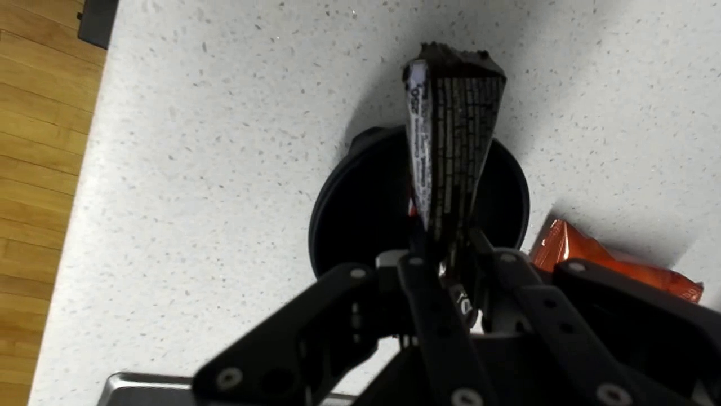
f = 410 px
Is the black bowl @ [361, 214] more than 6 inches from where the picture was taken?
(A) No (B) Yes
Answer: (B)
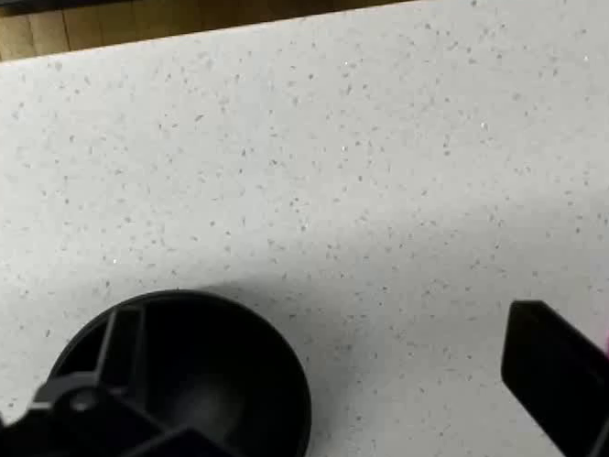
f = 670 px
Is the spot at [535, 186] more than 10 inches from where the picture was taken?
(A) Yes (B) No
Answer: (A)
